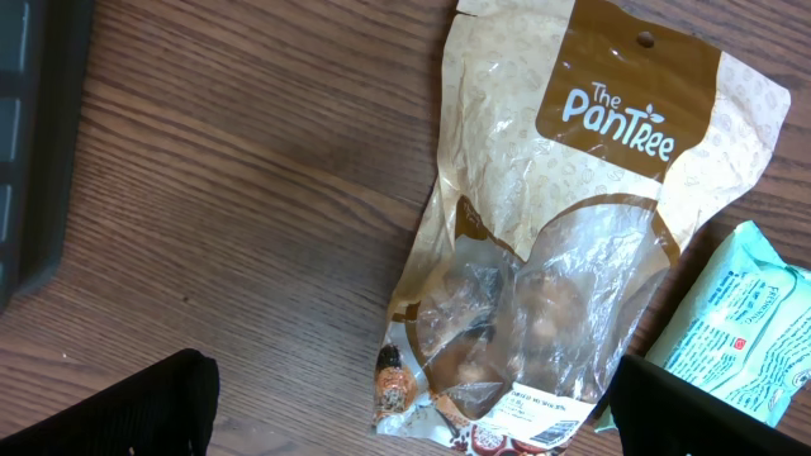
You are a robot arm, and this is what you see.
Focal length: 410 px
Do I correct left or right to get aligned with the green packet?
right
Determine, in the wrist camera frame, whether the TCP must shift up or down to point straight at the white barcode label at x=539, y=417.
down
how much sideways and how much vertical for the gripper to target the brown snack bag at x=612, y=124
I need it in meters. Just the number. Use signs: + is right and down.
(+0.081, -0.039)
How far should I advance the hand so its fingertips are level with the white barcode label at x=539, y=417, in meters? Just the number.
0.060
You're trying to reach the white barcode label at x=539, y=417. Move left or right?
right
